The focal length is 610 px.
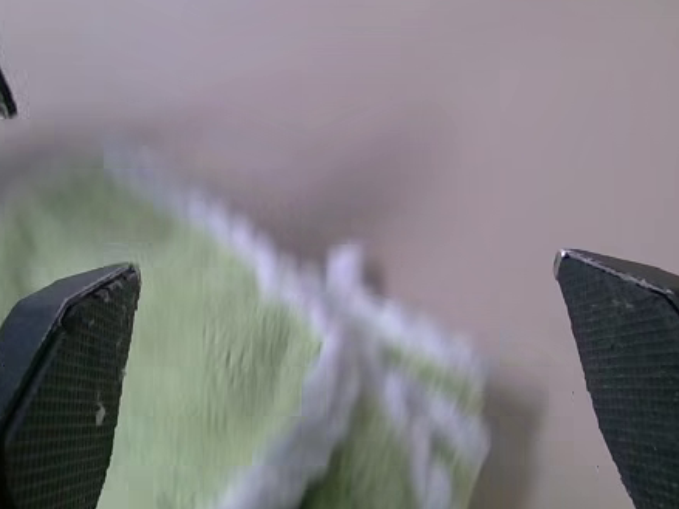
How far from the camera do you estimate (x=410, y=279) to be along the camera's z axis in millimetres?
181

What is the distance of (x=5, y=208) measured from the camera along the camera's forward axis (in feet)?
0.703

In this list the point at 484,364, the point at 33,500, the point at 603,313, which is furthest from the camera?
the point at 484,364

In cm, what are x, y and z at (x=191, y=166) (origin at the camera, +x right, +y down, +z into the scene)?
(-5.5, -3.3, 22.4)

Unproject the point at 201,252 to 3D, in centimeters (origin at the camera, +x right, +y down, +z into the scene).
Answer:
(-4.4, -0.1, 19.1)

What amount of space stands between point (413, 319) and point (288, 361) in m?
0.036

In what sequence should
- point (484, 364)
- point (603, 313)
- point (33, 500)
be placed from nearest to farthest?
point (33, 500), point (603, 313), point (484, 364)

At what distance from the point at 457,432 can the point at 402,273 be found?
0.053m

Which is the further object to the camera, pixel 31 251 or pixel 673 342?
pixel 31 251

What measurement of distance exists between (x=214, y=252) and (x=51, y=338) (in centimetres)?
12.3

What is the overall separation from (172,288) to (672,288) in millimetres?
138

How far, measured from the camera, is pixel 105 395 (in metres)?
0.082

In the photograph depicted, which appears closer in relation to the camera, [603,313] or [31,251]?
[603,313]

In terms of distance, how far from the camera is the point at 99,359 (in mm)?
81

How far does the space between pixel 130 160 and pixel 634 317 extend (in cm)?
19.2

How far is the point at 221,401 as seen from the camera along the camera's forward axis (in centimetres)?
15.3

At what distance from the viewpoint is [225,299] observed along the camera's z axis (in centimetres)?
17.7

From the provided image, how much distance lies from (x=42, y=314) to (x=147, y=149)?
17.3 centimetres

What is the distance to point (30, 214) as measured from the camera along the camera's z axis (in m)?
0.211

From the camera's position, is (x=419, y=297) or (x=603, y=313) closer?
(x=603, y=313)

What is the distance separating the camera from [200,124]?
24.3cm

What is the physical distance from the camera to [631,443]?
86 millimetres

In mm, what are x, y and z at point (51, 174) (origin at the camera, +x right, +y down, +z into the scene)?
(-110, -31, 225)
